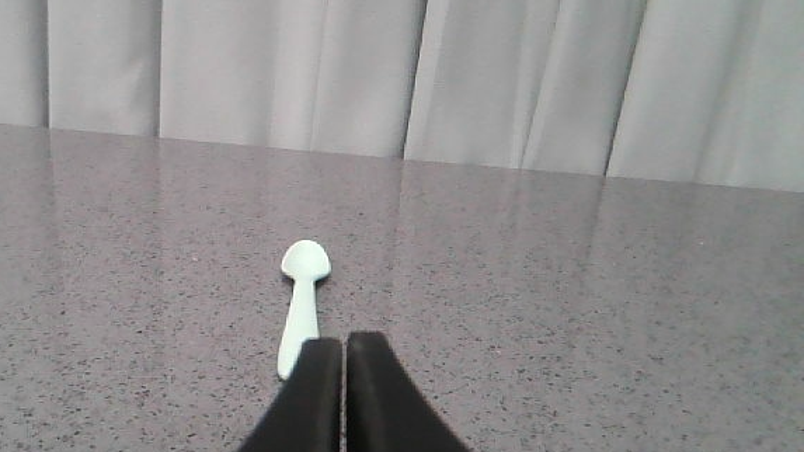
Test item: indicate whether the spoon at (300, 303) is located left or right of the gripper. left
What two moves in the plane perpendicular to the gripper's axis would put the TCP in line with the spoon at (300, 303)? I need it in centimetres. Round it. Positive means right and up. [-2, -13]
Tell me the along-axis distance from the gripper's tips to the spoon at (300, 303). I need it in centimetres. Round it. 26
